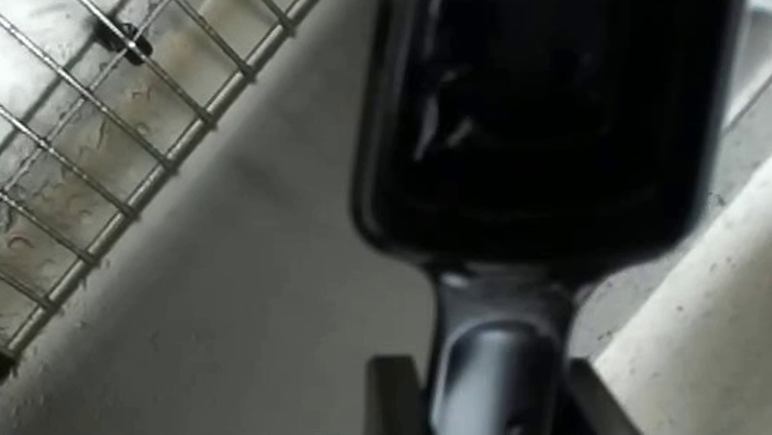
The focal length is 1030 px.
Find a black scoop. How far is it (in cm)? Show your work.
Pixel: (557, 55)
Edge pixels: (359, 152), (695, 216)
Span in pixels = sqrt((695 - 359)^2 + (216 - 152)^2) = 342 px
Physical span ≈ 4.6 cm
Distance = focal length * physical span / span in pixels = 1030 * 4.6 / 342 = 13.9 cm
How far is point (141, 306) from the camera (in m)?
0.46
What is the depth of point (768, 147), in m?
0.30
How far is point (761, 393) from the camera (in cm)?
35.6
